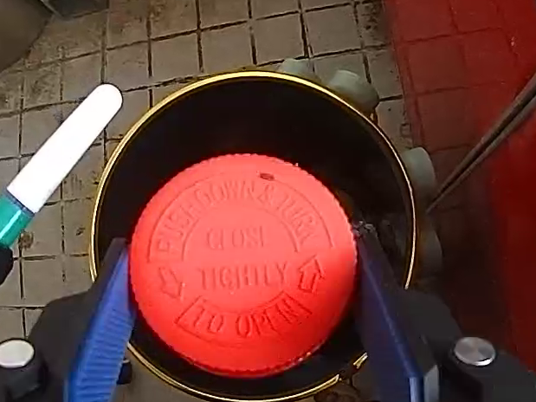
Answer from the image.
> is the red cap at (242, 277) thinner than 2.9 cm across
no
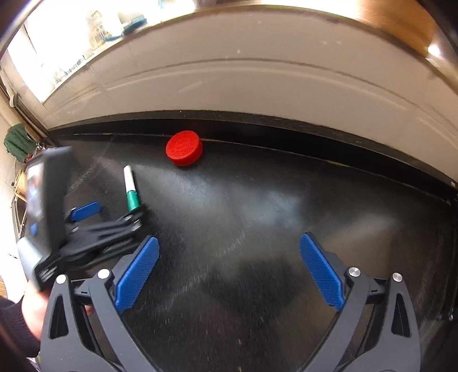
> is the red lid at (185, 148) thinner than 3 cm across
no
